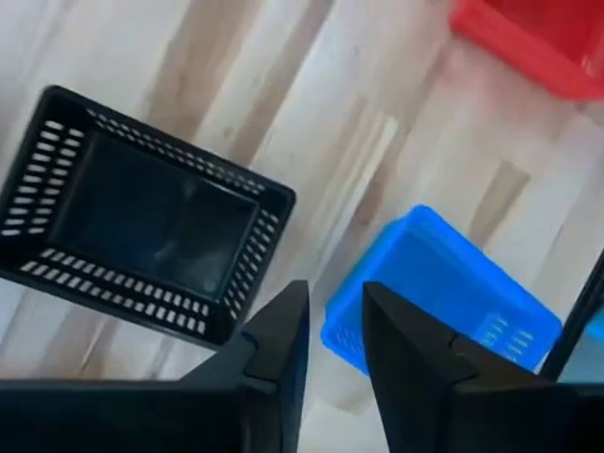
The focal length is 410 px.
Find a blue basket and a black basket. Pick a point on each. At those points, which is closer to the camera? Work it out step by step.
Blue basket: at (420, 258), depth ≈ 33.2 cm
Black basket: at (135, 228), depth ≈ 29.4 cm
Comparison: 29.4 < 33.2
Closer to the camera: black basket
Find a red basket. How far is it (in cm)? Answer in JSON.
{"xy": [585, 44], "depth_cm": 34.3}
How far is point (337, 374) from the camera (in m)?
0.340
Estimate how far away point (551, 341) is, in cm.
29.9
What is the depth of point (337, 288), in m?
0.331
